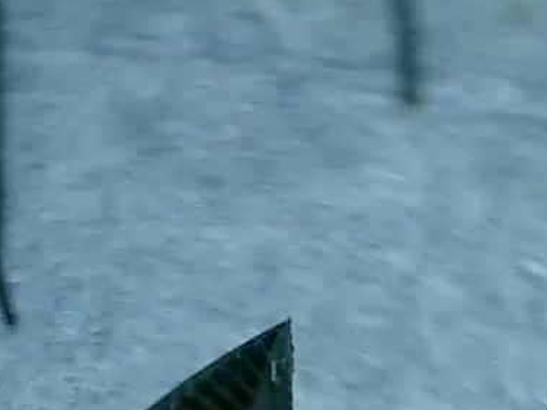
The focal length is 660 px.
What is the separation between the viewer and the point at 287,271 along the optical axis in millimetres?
198

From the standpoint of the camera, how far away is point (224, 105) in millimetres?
198

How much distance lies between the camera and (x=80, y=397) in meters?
0.216

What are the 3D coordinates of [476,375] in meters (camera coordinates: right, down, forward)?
(0.060, 0.050, 0.187)

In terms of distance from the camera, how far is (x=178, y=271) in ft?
0.674

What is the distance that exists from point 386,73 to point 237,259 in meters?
0.070

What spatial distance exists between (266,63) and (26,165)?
83mm

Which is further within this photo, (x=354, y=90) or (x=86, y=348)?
(x=86, y=348)

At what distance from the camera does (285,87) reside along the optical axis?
0.194 metres

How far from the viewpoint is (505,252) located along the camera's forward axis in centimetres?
18.3

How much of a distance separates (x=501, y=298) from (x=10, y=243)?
0.504 ft

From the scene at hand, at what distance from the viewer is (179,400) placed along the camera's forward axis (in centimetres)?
10.4

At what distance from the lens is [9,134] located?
0.703ft

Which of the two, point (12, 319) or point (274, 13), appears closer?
point (274, 13)

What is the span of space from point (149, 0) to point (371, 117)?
7.4 cm

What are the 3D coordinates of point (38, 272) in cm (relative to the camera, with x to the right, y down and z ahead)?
(-7.5, 2.2, 21.6)

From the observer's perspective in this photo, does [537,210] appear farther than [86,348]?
No

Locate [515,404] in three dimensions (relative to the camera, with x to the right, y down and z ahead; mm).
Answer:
(71, 59, 185)

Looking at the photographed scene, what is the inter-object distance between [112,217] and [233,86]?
56 mm

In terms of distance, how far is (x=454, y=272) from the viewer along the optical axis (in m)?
0.187

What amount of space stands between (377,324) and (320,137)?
0.191 ft
